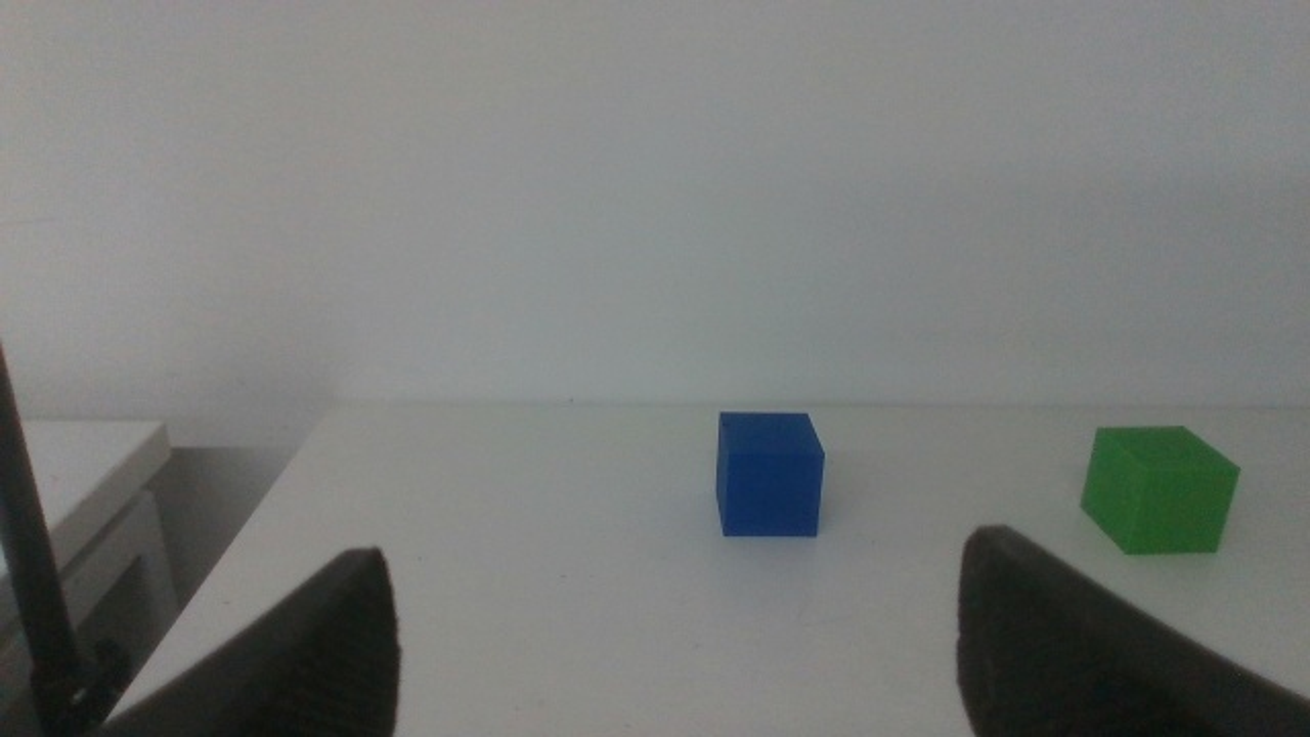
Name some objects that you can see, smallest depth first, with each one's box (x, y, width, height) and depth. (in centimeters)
- green cube: [1081, 426, 159, 129]; 47.0 cm
- black metal pole: [0, 344, 84, 389]; 47.7 cm
- blue cube: [716, 411, 109, 125]; 48.2 cm
- white cabinet: [0, 422, 178, 290]; 57.0 cm

